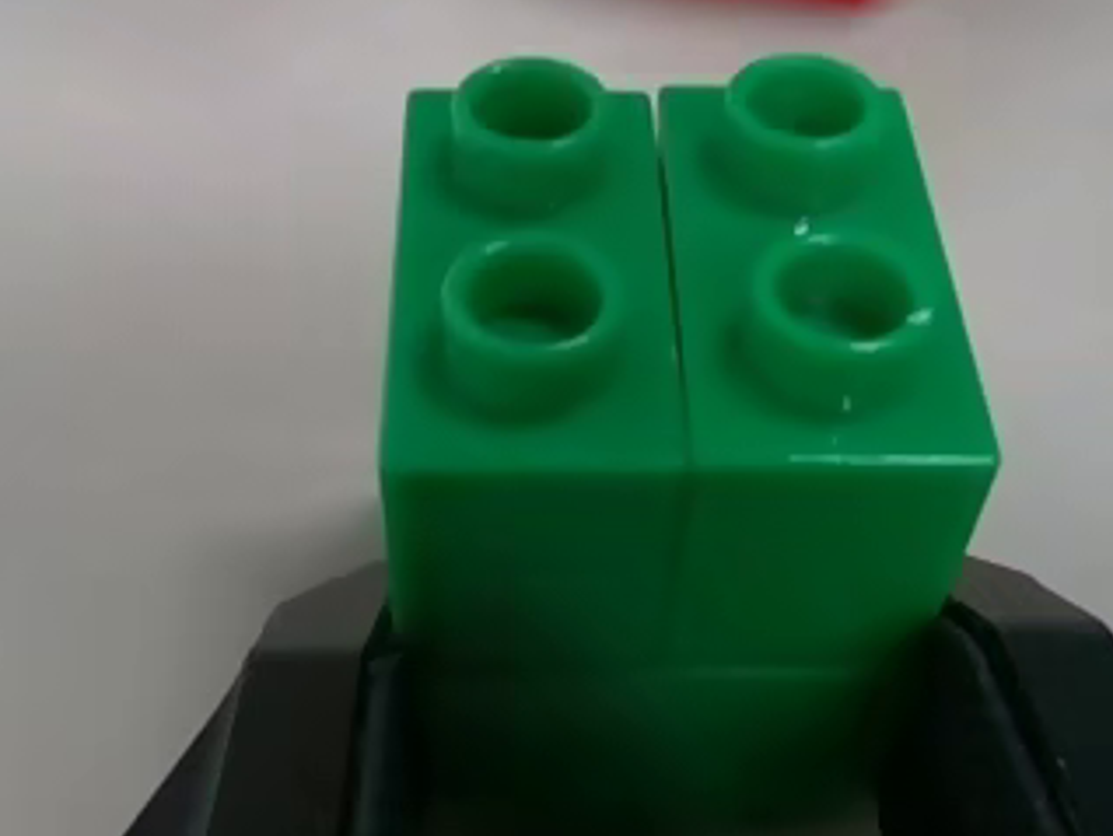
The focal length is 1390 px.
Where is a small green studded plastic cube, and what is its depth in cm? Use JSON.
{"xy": [533, 407], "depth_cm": 7.4}
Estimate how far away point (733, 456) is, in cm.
7.3
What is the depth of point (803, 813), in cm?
9.2
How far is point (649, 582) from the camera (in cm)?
7.9
